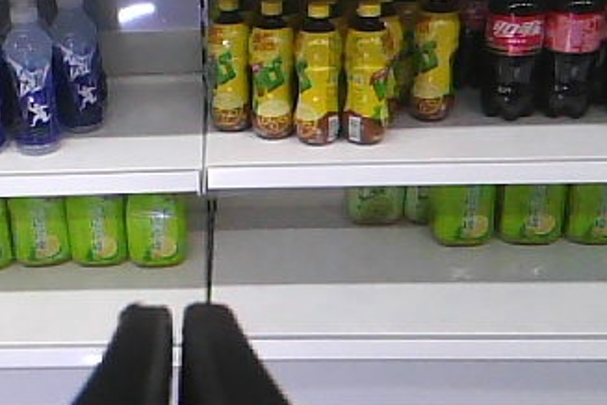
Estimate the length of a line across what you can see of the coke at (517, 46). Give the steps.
True size ≈ 7.7 cm
Edges: (486, 45), (541, 48)
Apparent size = sqrt((541 - 486)^2 + (48 - 45)^2) = 55 px
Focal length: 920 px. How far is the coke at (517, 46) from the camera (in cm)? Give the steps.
Distance from the camera = focal length * true size / apparent size = 920 * 7.7 / 55 = 128.8 cm
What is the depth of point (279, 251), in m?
1.55
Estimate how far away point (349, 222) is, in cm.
161.7
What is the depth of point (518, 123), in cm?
136.1
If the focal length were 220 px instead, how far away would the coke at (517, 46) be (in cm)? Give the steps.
Distance from the camera = focal length * true size / apparent size = 220 * 7.7 / 55 = 30.8 cm
